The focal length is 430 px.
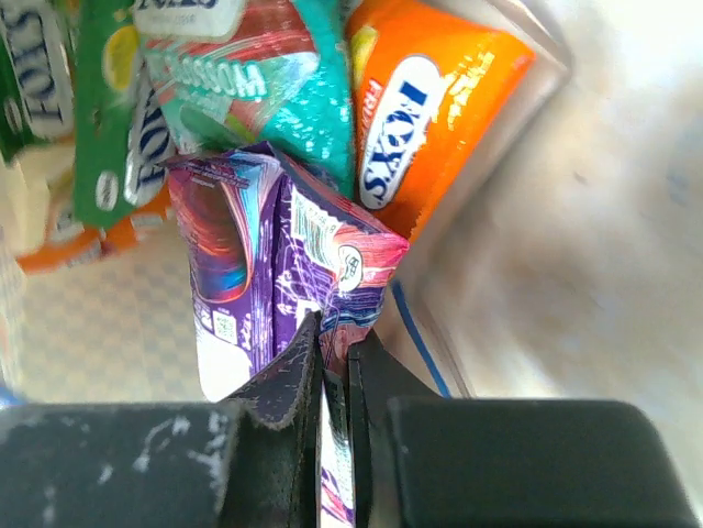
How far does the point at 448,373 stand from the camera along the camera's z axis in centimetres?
16.0

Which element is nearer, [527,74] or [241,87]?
[527,74]

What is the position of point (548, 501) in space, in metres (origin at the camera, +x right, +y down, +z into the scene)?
(0.014, 0.016, 0.030)

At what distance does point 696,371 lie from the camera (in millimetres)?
91

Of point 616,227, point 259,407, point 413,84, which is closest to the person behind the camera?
point 259,407

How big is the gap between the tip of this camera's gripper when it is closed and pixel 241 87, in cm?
9.1

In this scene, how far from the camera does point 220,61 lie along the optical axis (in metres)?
0.153

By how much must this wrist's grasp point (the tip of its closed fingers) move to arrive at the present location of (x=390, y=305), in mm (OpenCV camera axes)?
(20, -4, 35)

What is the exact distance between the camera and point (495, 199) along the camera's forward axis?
0.425 ft

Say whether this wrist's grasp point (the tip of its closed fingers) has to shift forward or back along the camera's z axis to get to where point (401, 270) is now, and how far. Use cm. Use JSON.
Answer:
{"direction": "forward", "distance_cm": 2.5}

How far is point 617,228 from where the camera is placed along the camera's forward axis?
0.330 ft

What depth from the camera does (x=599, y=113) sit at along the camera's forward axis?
0.329 ft

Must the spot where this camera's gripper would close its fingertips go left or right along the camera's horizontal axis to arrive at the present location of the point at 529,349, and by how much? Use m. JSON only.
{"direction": "right", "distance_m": 0.057}

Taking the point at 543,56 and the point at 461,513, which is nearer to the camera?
the point at 461,513

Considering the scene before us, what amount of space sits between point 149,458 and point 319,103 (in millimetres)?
128

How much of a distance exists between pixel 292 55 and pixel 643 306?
0.405 feet

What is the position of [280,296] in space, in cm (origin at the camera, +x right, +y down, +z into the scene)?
(-2.6, 1.0, 15.7)

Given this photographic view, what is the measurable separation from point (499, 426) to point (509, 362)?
0.359 feet

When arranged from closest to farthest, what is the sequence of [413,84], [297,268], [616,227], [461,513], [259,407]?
[461,513], [259,407], [616,227], [413,84], [297,268]

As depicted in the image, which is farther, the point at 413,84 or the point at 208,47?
the point at 208,47

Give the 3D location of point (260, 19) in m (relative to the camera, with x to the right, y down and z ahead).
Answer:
(-0.030, -0.082, 0.141)

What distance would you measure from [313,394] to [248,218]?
9.3 cm

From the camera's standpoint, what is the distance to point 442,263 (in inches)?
6.08

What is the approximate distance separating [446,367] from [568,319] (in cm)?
5.6

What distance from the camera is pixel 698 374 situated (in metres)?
0.091

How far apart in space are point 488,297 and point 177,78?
5.69 inches

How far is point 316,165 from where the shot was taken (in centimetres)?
14.6
